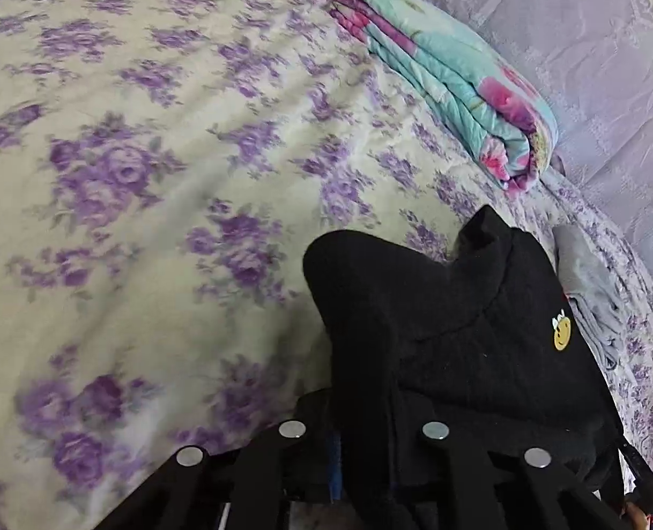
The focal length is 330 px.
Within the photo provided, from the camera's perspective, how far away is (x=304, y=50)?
0.30m

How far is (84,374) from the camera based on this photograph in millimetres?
89

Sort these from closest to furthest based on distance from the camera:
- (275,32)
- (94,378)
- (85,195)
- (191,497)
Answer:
(191,497), (94,378), (85,195), (275,32)

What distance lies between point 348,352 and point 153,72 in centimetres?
20.8

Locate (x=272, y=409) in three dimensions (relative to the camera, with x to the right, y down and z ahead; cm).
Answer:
(-2.3, 5.9, 12.5)

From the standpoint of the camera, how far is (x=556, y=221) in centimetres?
58.4

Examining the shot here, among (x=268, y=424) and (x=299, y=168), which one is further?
(x=299, y=168)

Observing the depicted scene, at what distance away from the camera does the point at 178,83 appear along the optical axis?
18.1cm

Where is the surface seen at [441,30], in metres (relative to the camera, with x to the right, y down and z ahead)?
(0.174, -0.390, 0.418)

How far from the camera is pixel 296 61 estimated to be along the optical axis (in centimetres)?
27.7

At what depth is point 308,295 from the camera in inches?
6.47

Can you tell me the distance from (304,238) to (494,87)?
394 mm

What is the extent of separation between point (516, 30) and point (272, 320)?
0.86 metres

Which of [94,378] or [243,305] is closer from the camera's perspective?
[94,378]

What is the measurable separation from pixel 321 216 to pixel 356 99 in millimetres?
148

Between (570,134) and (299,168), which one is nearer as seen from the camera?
(299,168)

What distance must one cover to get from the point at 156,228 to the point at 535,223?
0.56 m

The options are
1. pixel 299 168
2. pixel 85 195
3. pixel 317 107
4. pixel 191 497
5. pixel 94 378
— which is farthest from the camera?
pixel 317 107

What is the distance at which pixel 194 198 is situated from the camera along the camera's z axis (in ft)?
0.49

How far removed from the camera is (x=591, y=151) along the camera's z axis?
0.59 m

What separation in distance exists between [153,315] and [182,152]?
94 millimetres

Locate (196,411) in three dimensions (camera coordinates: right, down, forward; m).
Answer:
(-0.050, 0.053, 0.108)

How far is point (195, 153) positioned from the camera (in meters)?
0.17
